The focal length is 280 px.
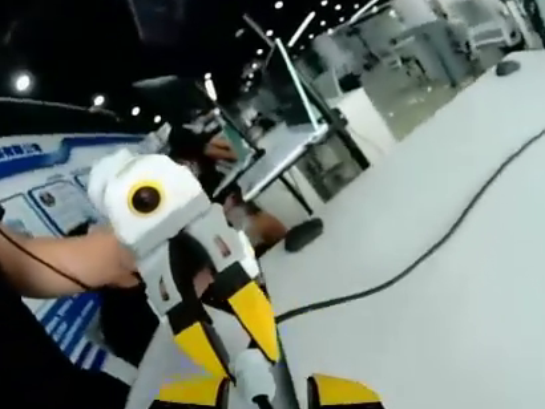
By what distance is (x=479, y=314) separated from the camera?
0.685ft

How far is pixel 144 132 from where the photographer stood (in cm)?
401.0

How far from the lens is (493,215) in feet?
0.94

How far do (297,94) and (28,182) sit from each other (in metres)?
1.90

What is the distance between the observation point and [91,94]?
266.0 centimetres

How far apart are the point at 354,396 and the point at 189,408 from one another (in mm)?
53

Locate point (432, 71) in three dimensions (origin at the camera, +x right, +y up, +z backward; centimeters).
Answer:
(216.1, 187.8, -306.6)

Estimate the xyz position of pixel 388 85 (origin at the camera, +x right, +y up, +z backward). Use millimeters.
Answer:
(2088, 2193, -4464)

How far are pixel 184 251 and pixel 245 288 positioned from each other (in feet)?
0.20

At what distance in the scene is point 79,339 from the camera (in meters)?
1.19

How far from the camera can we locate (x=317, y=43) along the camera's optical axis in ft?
15.63

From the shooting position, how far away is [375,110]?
196.5 cm

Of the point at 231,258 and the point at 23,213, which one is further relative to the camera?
the point at 23,213

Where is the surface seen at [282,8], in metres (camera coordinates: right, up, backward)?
(0.220, 3.419, -4.012)

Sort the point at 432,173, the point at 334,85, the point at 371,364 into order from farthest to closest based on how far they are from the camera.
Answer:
the point at 334,85 > the point at 432,173 > the point at 371,364

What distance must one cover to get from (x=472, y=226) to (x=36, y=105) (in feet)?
10.20

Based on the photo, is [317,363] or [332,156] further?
[332,156]

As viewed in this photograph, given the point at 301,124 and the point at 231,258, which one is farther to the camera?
the point at 301,124

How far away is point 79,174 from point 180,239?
2480 mm

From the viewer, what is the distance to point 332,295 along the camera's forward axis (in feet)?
1.30

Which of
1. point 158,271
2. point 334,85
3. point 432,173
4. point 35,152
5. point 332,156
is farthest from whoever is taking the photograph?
point 332,156

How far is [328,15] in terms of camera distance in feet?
15.30

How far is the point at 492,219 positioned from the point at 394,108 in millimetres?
3903
